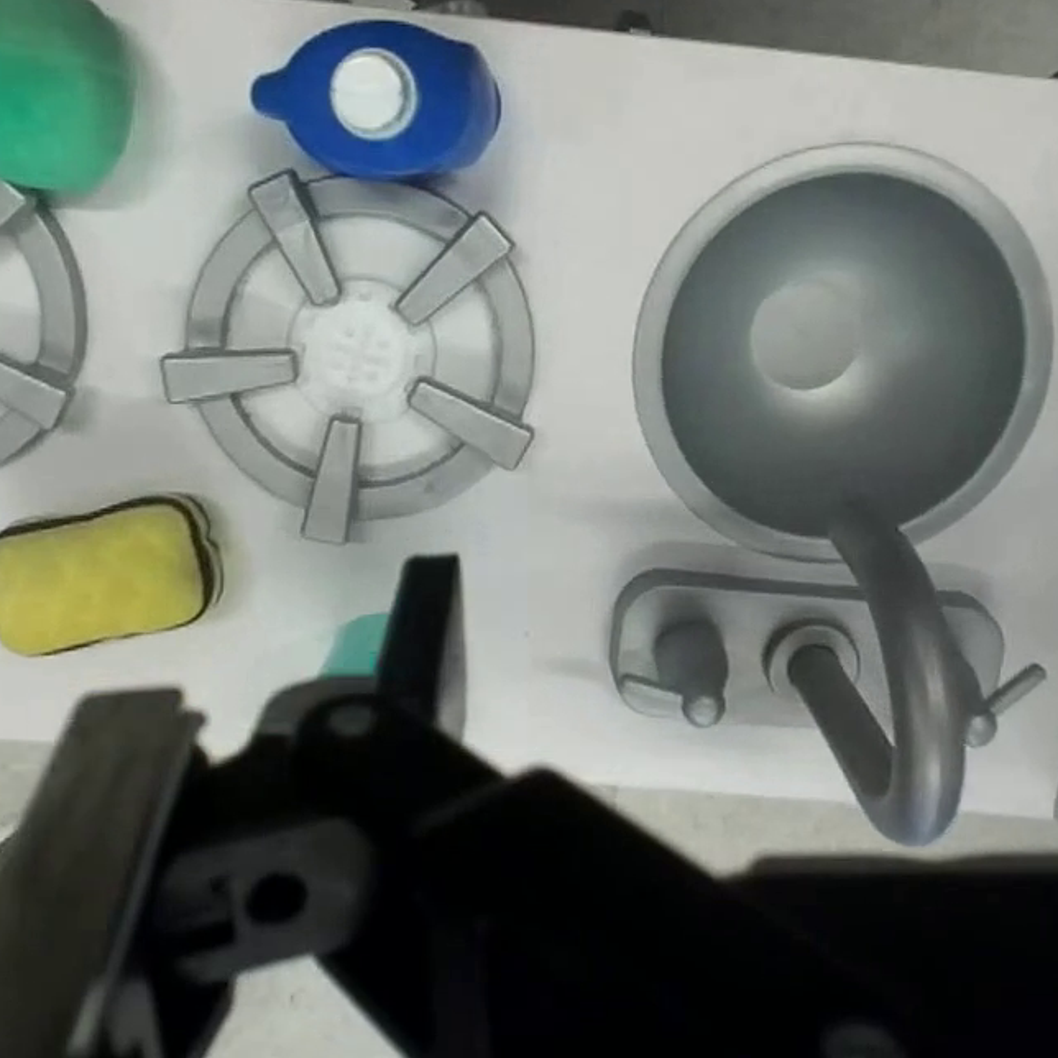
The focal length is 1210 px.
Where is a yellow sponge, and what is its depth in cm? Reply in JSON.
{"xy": [96, 577], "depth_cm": 46.3}
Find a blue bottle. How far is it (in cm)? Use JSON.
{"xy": [449, 101], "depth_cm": 39.0}
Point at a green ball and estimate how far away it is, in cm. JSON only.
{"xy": [28, 86], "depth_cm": 41.4}
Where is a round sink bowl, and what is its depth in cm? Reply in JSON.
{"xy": [942, 322], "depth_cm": 46.9}
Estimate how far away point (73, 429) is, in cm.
47.7
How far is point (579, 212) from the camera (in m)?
0.46
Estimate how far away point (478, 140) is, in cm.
42.3
